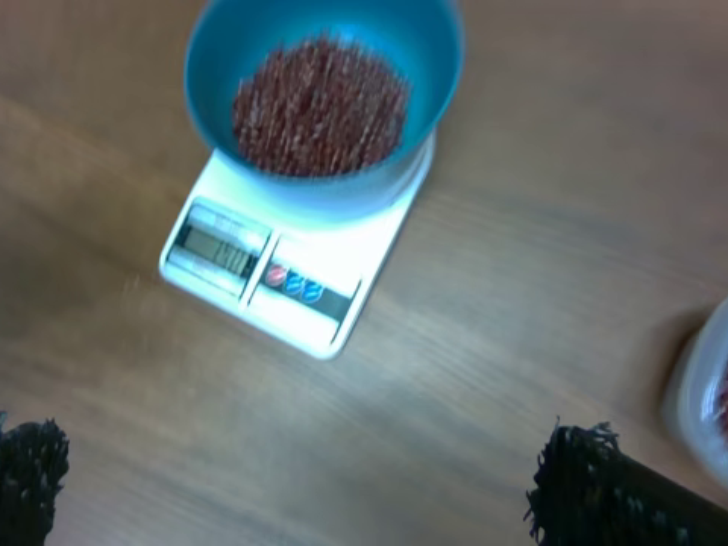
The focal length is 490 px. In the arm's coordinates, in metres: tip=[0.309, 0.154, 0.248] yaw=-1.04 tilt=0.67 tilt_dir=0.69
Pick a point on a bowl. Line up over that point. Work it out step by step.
Bowl: at (690, 410)
Going straight down, the gripper lands at: (354, 406)
Gap right in the picture ≈ 0.174 m
Gap up in the picture ≈ 0.001 m
Picture right, in the arm's axes = (cos(yaw), sin(yaw)) = (cos(-1.04), sin(-1.04)) = (0.506, -0.862)
Picture up, in the arm's axes = (-sin(yaw), cos(yaw)) = (0.862, 0.506)
Move = gap right * picture right + gap up * picture up = 0.174 * (0.506, -0.862) + 0.001 * (0.862, 0.506) = (0.089, -0.149) m
New position = tip + move = (0.309, 0.154) + (0.089, -0.149) = (0.398, 0.005) m
Distance to move = sqrt(0.089^2 + (-0.149)^2) = 0.174 m
Lined up before moving (within 0.02 m)? 0.174 >= 0.02, so no
